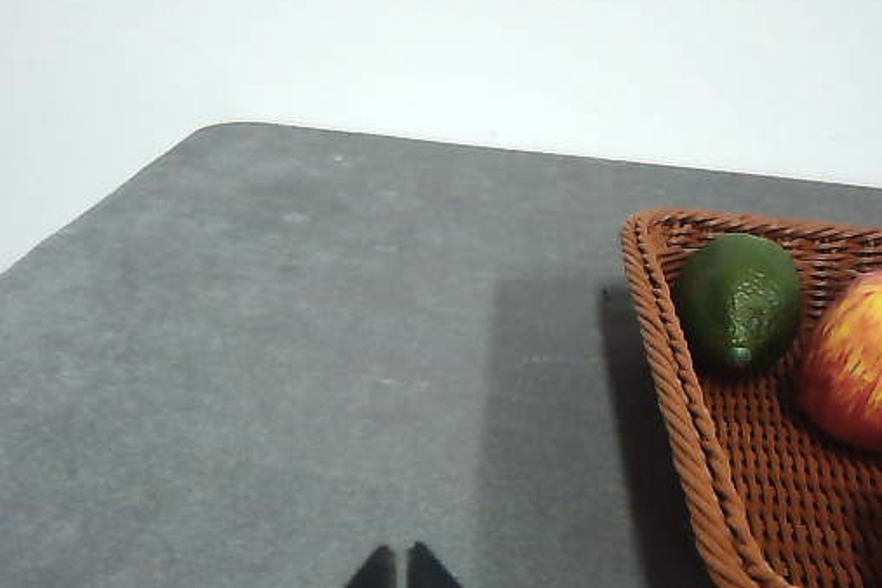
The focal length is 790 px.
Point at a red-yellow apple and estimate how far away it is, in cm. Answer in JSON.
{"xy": [870, 387], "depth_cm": 30.7}
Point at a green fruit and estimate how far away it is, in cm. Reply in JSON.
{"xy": [735, 289], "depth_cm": 35.7}
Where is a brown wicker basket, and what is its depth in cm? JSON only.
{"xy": [781, 500], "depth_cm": 30.7}
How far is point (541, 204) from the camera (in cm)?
59.3
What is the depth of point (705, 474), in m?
0.235
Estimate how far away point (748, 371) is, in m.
0.357
